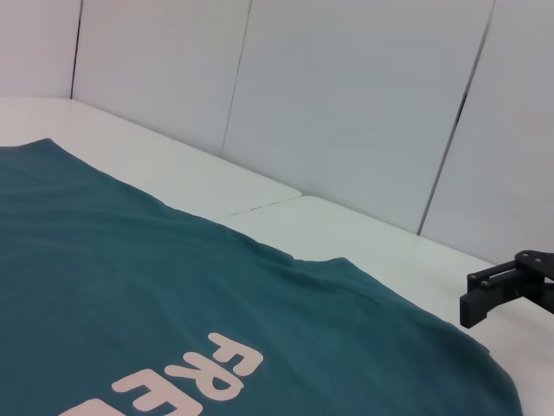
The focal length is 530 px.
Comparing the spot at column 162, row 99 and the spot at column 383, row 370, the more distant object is the spot at column 162, row 99.
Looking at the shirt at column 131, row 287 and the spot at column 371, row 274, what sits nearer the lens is the shirt at column 131, row 287.
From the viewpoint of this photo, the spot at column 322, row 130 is 87.6 cm away.
